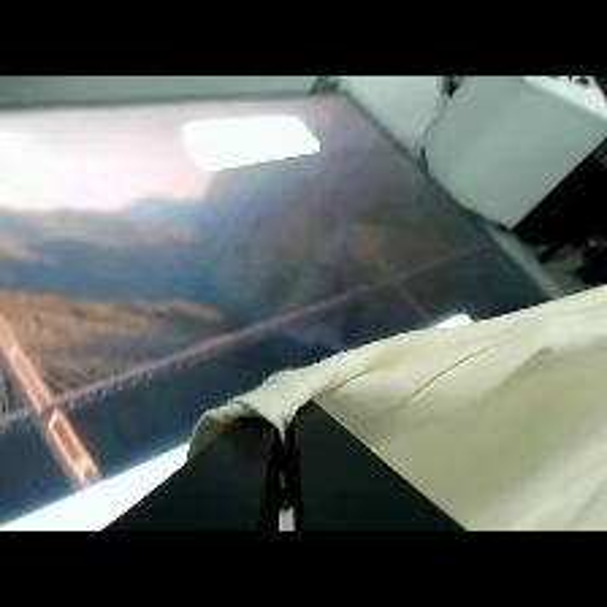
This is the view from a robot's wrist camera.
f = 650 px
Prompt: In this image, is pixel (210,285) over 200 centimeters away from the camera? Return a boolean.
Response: False

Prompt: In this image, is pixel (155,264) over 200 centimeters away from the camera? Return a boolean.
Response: False

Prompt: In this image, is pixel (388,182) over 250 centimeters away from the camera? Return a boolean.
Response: False

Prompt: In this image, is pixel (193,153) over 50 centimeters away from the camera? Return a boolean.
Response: True

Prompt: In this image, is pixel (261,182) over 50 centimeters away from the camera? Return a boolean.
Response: True

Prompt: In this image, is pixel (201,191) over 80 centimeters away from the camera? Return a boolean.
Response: True

